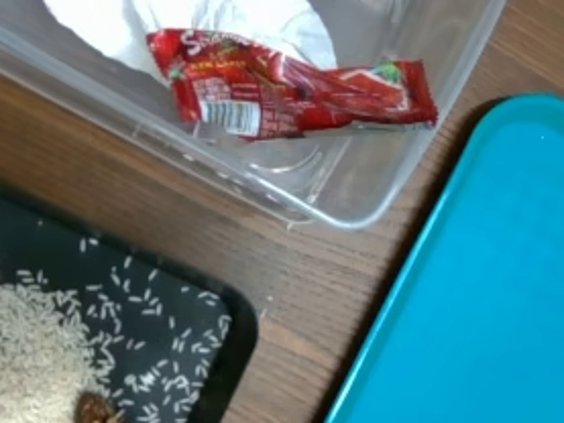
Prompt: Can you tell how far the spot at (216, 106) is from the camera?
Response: 33.8 cm

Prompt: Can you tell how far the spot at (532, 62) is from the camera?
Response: 41.4 cm

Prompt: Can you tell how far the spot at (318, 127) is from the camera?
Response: 31.0 cm

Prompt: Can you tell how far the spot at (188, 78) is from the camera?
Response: 32.5 cm

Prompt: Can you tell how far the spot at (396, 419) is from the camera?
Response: 39.0 cm

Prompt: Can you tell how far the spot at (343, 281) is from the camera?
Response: 38.8 cm

